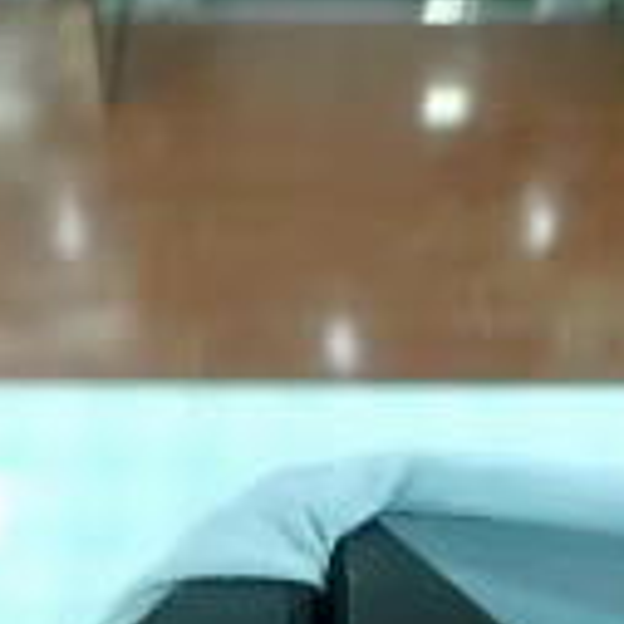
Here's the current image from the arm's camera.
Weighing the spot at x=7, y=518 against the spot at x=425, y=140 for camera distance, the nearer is the spot at x=7, y=518.
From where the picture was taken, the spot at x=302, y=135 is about 1.22 m away.
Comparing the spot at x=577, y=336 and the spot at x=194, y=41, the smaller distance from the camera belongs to the spot at x=577, y=336.
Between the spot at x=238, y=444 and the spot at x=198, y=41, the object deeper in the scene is the spot at x=198, y=41.
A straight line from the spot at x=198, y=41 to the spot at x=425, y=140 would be 0.31 m long.
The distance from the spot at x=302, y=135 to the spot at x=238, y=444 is 0.42 m.
